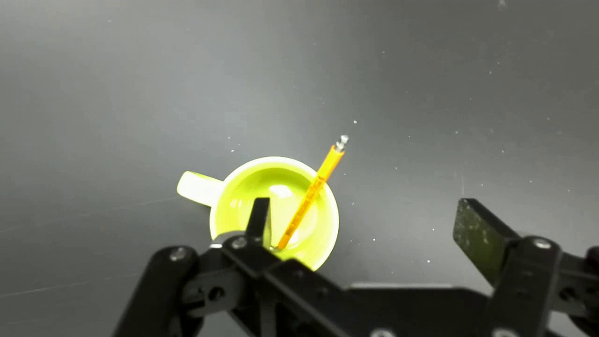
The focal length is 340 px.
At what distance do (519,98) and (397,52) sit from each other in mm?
131

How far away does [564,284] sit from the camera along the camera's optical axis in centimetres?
11.3

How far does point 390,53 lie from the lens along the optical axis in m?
0.34

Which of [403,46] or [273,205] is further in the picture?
[403,46]

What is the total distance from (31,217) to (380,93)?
0.34 metres

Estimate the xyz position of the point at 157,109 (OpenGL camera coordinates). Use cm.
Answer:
(-13.6, 5.8, -32.4)

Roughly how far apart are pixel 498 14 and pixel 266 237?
35.2 centimetres

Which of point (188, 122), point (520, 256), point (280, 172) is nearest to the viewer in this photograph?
point (520, 256)

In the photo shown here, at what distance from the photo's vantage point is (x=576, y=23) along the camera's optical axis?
34.9cm

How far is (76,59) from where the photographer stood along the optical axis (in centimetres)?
32.3

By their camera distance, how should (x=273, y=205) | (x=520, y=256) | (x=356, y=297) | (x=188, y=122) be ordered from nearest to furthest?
(x=356, y=297)
(x=520, y=256)
(x=273, y=205)
(x=188, y=122)

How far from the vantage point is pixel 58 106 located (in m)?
0.32

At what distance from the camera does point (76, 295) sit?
0.31 m

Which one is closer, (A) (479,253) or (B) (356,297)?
(B) (356,297)

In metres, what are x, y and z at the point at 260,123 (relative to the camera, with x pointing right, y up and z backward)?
(-0.039, 0.044, -0.328)

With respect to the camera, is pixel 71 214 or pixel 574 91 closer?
pixel 71 214

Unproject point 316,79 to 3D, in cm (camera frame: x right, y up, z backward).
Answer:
(1.4, 8.8, -33.3)

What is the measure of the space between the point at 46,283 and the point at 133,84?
197mm

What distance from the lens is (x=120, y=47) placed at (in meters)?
0.33

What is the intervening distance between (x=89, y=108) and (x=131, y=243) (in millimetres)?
132

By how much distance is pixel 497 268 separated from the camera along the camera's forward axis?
12.7 centimetres

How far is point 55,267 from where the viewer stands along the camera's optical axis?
312 mm

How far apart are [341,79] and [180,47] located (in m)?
0.16
